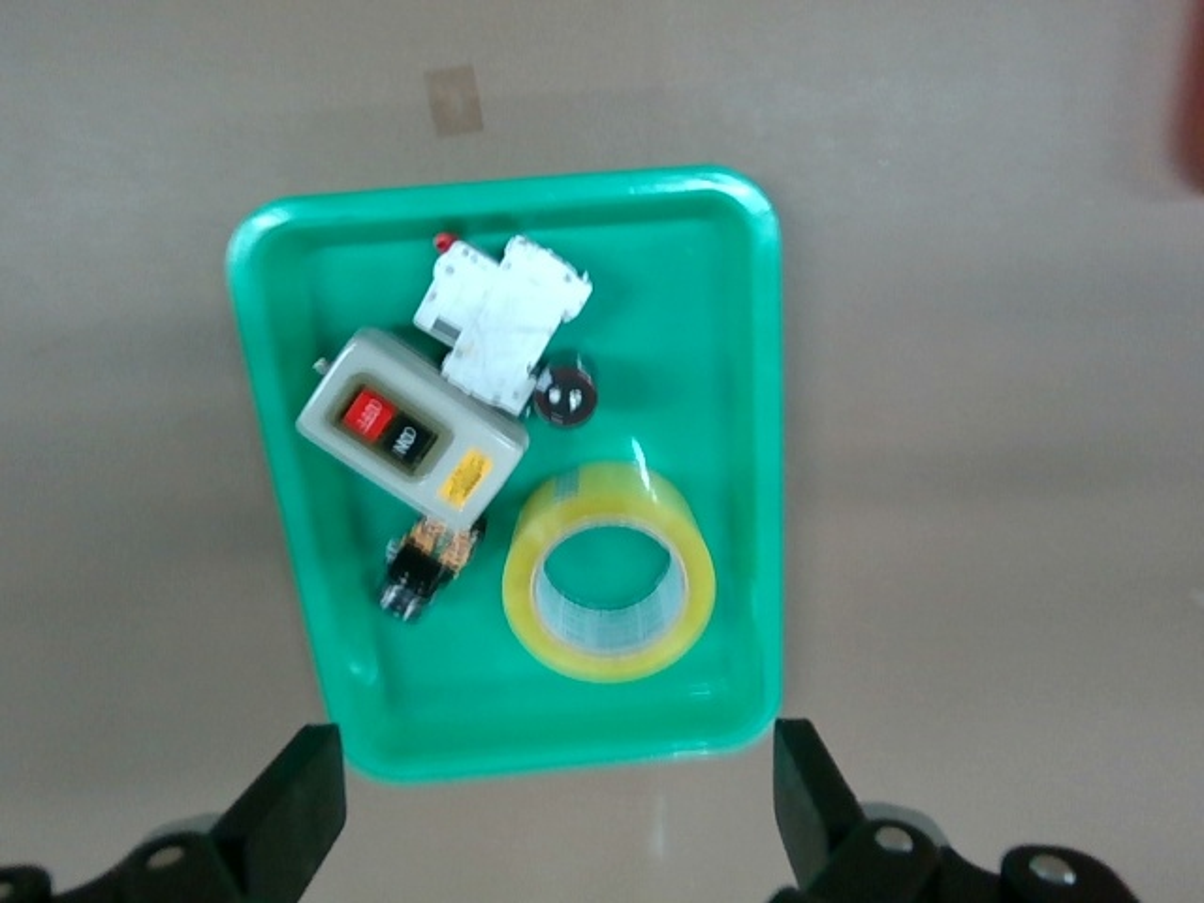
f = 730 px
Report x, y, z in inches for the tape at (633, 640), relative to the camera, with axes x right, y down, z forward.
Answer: (0.5, 3.9, 15.9)
